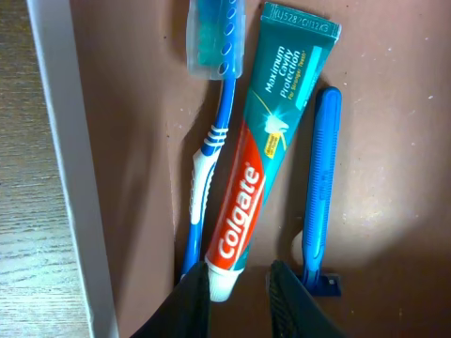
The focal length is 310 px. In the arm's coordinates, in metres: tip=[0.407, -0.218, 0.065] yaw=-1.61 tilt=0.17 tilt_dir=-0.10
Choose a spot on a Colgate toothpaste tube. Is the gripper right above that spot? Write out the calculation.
Colgate toothpaste tube: pixel (264, 141)
Going straight down, the gripper lands at: (239, 208)
Gap right in the picture ≈ 0.011 m
Gap up in the picture ≈ 0.032 m
Picture right, in the arm's axes = (cos(yaw), sin(yaw)) = (cos(-1.61), sin(-1.61)) = (-0.039, -0.999)
Picture up, in the arm's axes = (-sin(yaw), cos(yaw)) = (0.999, -0.039)
Move = gap right * picture right + gap up * picture up = 0.011 * (-0.039, -0.999) + 0.032 * (0.999, -0.039) = (0.032, -0.012) m
Target = tip + move = (0.407, -0.218) + (0.032, -0.012) = (0.439, -0.230) m
Length of the move = sqrt(0.032^2 + (-0.012)^2) = 0.034 m
Lined up (within 0.02 m)? 0.034 >= 0.02, so no
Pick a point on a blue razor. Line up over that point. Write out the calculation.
Blue razor: pixel (322, 178)
Going straight down, the gripper lands at: (239, 208)
Gap right in the picture ≈ 0.040 m
Gap up in the picture ≈ 0.015 m
Picture right, in the arm's axes = (cos(yaw), sin(yaw)) = (cos(-1.61), sin(-1.61)) = (-0.039, -0.999)
Picture up, in the arm's axes = (-sin(yaw), cos(yaw)) = (0.999, -0.039)
Move = gap right * picture right + gap up * picture up = 0.040 * (-0.039, -0.999) + 0.015 * (0.999, -0.039) = (0.013, -0.041) m
Target = tip + move = (0.407, -0.218) + (0.013, -0.041) = (0.420, -0.259) m
Length of the move = sqrt(0.013^2 + (-0.041)^2) = 0.043 m
Lined up already (within 0.02 m)? 0.043 >= 0.02, so no
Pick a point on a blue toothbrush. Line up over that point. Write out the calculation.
Blue toothbrush: pixel (209, 161)
Going straight down, the gripper lands at: (239, 208)
Gap right in the picture ≈ -0.015 m
Gap up in the picture ≈ 0.021 m
Picture right, in the arm's axes = (cos(yaw), sin(yaw)) = (cos(-1.61), sin(-1.61)) = (-0.039, -0.999)
Picture up, in the arm's axes = (-sin(yaw), cos(yaw)) = (0.999, -0.039)
Move = gap right * picture right + gap up * picture up = -0.015 * (-0.039, -0.999) + 0.021 * (0.999, -0.039) = (0.022, 0.014) m
Target = tip + move = (0.407, -0.218) + (0.022, 0.014) = (0.429, -0.204) m
Length of the move = sqrt(0.022^2 + 0.014^2) = 0.026 m
Lined up already (within 0.02 m)? 0.026 >= 0.02, so no
